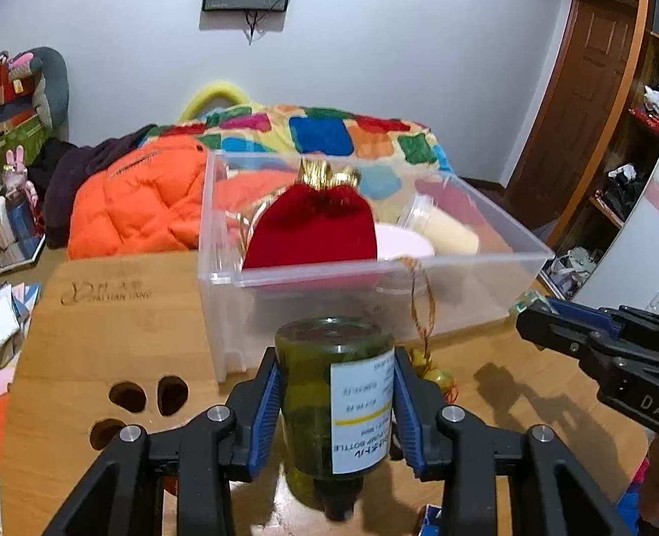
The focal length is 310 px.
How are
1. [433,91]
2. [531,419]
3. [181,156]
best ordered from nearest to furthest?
[531,419] → [181,156] → [433,91]

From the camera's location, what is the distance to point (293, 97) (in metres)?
1.45

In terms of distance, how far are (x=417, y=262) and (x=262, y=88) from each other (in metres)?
1.58

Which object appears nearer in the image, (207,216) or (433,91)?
(207,216)

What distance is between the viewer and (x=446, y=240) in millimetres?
223

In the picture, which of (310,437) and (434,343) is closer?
(310,437)

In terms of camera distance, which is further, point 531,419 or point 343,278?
point 531,419

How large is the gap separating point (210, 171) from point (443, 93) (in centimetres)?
191.9

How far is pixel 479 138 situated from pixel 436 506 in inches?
91.48

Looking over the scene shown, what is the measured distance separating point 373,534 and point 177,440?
0.349 ft

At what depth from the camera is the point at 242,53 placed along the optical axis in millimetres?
1201

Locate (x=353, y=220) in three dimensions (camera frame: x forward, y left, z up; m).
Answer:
(0.176, -0.014, 0.028)

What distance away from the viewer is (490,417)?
6.37 inches

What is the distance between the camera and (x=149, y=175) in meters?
0.30

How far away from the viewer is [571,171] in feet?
4.93

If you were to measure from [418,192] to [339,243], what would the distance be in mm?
181

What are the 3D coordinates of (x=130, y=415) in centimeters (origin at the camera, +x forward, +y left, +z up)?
(12.6, 10.9, -7.9)

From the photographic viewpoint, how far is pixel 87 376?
13.4cm

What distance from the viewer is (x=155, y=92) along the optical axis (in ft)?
3.88

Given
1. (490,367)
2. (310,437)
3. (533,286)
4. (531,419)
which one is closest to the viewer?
(310,437)

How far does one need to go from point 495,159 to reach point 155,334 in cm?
254.8

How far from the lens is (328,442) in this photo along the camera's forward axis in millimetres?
88

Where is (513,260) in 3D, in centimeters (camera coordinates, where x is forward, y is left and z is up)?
(18.0, -12.4, 0.6)
